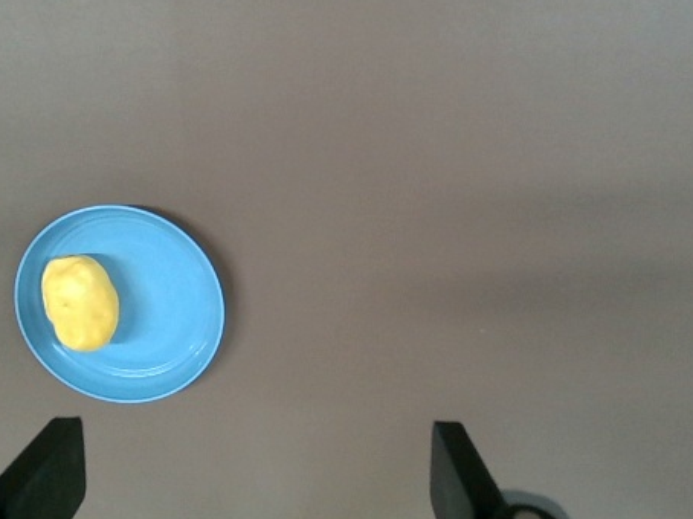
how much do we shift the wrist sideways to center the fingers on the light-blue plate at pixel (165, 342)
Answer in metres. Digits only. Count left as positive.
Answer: 0.119
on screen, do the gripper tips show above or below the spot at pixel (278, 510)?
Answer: above
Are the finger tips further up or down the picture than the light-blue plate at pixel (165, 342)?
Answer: down
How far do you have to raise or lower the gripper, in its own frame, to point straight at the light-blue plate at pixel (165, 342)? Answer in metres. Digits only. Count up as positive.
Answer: -0.108
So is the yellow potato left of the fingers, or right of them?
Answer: left
